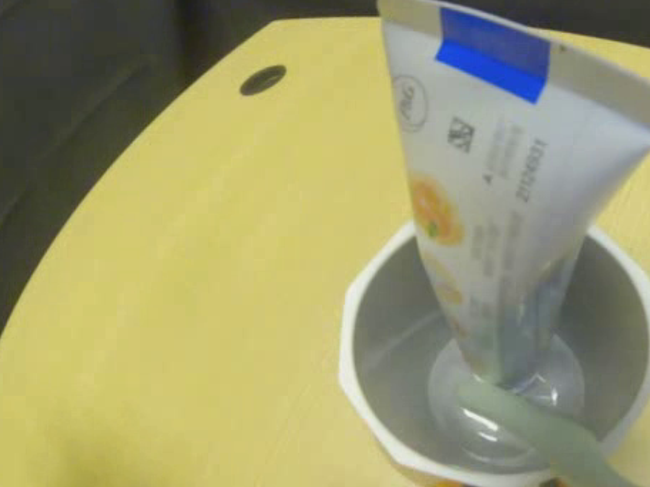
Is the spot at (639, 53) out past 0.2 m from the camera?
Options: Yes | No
Yes

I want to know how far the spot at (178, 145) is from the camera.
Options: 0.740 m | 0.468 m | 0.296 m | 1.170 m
0.468 m

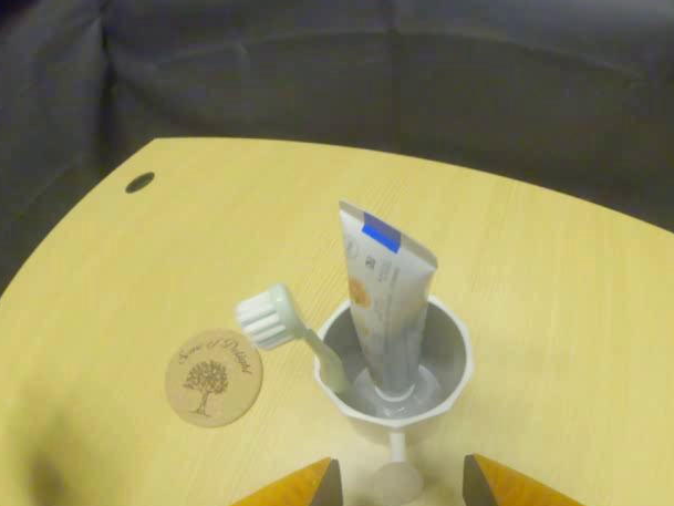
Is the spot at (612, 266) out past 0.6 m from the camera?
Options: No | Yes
No

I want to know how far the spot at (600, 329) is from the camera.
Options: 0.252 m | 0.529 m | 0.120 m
0.252 m

